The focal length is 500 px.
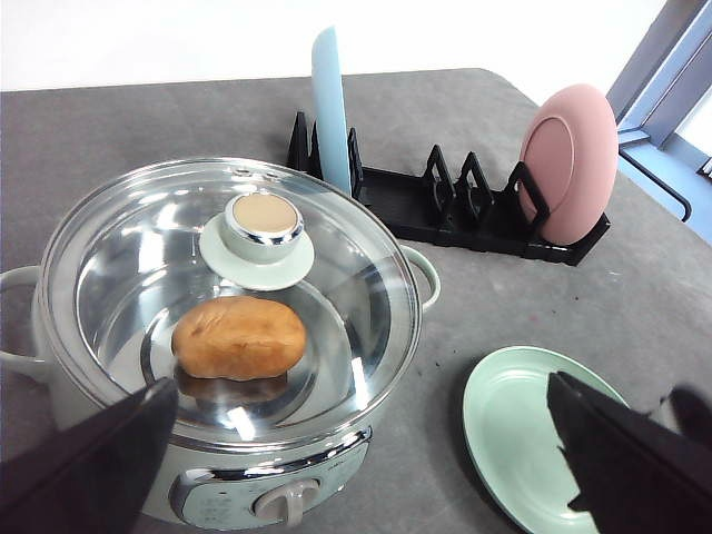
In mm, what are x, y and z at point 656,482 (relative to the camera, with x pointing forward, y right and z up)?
(81, 46, -34)

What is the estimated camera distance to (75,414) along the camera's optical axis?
0.935 ft

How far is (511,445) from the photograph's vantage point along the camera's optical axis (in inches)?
18.72

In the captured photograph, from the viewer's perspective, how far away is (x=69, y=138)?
0.584m

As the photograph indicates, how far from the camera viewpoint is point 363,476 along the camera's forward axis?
41.4 centimetres

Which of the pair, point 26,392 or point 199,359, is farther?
point 26,392

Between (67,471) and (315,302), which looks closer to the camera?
(67,471)

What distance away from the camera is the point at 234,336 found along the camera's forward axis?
0.352 metres

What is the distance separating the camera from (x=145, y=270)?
1.290 feet

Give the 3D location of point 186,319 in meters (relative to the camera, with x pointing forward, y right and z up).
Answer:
(0.359, -0.130, -0.038)

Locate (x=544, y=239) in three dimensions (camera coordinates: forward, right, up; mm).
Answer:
(671, 231, 35)

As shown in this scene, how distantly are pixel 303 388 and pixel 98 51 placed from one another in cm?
52.4

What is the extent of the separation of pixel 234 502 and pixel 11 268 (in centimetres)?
32.0

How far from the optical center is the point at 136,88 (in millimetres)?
692

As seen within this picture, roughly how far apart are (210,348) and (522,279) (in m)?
0.431

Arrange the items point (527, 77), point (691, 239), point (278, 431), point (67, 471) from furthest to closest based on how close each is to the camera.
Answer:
point (527, 77), point (691, 239), point (278, 431), point (67, 471)

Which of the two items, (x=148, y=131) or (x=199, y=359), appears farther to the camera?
(x=148, y=131)

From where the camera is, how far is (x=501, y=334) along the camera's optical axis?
57.4 cm

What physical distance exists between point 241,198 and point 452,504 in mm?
301

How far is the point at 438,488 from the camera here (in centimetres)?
42.6

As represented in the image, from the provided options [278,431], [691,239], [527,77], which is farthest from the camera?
[527,77]

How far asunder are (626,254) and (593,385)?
1.009 feet

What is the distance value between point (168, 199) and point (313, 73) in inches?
7.93
